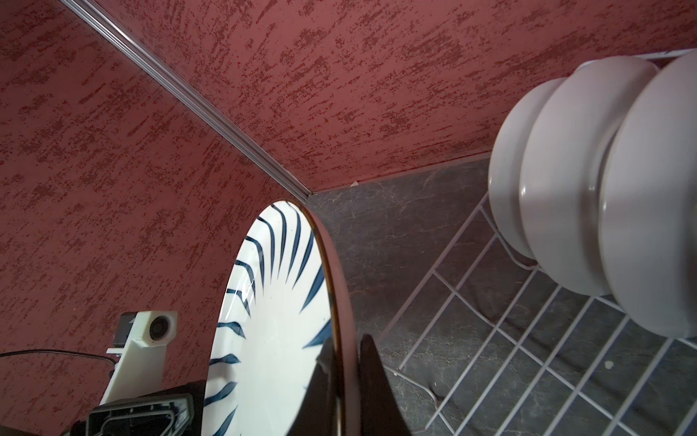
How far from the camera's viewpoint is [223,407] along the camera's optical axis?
0.18 meters

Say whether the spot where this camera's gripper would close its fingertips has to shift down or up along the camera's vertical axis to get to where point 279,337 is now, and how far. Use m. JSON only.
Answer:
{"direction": "down", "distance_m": 0.023}

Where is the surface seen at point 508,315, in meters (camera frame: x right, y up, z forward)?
(0.200, -0.119, 0.299)

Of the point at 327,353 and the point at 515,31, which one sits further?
the point at 515,31

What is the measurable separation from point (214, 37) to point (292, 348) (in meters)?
0.55

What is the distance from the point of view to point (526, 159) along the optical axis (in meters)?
0.20

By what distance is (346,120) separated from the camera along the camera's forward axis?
20.50 inches

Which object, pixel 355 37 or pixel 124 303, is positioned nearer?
pixel 355 37

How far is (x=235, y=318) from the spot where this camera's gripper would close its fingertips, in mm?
136

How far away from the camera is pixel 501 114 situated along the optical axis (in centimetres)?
39.6

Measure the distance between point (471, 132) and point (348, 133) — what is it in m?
0.25

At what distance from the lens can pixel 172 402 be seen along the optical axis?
183 mm

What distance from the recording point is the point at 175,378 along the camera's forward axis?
0.57m

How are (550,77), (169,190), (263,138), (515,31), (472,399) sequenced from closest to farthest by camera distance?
(472,399), (515,31), (550,77), (169,190), (263,138)

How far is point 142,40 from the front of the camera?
1.784 feet

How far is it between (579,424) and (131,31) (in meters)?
0.92

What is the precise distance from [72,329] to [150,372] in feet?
1.31

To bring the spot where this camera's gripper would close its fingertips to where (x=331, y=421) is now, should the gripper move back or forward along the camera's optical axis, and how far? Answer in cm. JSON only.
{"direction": "back", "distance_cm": 3.1}

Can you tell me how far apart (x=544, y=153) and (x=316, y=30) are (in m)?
0.36

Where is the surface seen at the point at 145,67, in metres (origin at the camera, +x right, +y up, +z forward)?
(-0.464, 0.314, 0.569)

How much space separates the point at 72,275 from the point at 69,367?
15.9 centimetres

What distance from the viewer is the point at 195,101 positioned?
62.4 cm

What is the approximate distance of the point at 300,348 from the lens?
0.13 metres

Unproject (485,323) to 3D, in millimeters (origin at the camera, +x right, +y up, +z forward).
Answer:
(180, -132, 311)

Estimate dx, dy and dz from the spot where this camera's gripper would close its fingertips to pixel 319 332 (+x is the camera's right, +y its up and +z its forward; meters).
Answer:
(-0.011, -0.004, 0.024)

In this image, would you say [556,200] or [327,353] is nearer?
[327,353]

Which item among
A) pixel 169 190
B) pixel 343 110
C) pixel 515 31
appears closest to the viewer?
pixel 515 31
